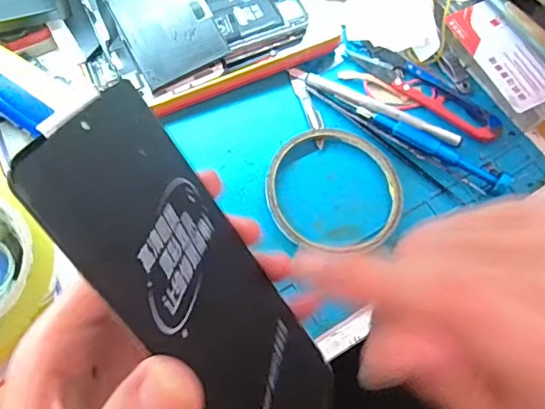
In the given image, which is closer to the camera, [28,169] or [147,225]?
[28,169]

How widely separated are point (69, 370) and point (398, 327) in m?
0.11

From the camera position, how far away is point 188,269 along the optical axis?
16.4cm

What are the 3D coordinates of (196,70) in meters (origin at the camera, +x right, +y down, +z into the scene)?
(-0.051, -0.090, 0.323)

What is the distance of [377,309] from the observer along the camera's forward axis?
14.5 centimetres

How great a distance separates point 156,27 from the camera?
0.32 m

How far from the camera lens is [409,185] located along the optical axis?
32.9 centimetres

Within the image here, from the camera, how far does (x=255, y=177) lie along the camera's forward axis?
32.1 centimetres

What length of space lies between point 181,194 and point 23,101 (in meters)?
0.17

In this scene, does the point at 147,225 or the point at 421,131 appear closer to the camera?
the point at 147,225

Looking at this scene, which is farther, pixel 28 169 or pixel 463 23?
pixel 463 23

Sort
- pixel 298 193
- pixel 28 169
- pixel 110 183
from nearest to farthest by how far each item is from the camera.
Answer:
pixel 28 169, pixel 110 183, pixel 298 193

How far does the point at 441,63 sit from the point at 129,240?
297 mm

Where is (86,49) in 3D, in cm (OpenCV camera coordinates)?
(-12.6, -10.5, 31.8)

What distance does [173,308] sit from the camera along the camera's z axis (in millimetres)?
151

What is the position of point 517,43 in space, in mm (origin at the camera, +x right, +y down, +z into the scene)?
(169, -113, 343)

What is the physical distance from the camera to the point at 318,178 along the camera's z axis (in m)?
0.33

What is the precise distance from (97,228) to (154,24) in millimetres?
223

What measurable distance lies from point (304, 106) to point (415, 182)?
89 millimetres

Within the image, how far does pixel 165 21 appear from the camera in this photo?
12.44 inches

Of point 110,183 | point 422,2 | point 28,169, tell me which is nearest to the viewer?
point 28,169

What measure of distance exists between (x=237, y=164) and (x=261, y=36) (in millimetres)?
94

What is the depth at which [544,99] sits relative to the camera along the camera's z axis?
12.99 inches
